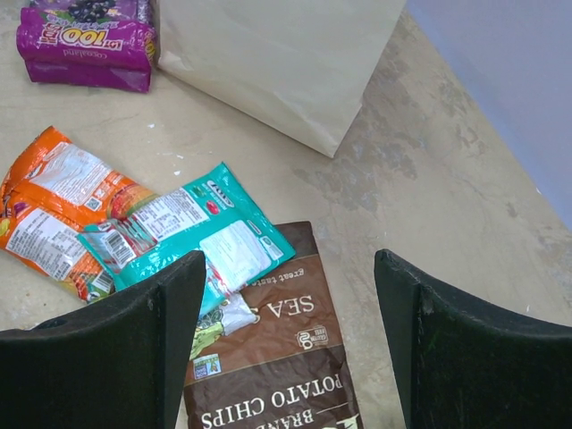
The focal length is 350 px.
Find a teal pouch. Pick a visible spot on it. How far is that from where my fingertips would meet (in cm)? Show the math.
Where the fingertips would meet: at (289, 256), depth ~ 15.0 cm
Teal pouch: at (211, 216), depth ~ 36.8 cm
Forward = object depth - fingertip depth = 36.8 - 15.0 = 21.8 cm
Right of the fingertips ~ -8.3 cm
Down from the fingertips ~ -1.8 cm
Straight-line distance = sqrt(forward**2 + right**2 + down**2) = sqrt(21.8**2 + (-8.3)**2 + (-1.8)**2) = 23.4 cm
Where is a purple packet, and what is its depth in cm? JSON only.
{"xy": [76, 42], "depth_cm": 38.0}
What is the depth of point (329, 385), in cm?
33.6
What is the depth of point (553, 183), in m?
0.513
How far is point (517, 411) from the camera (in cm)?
6.1
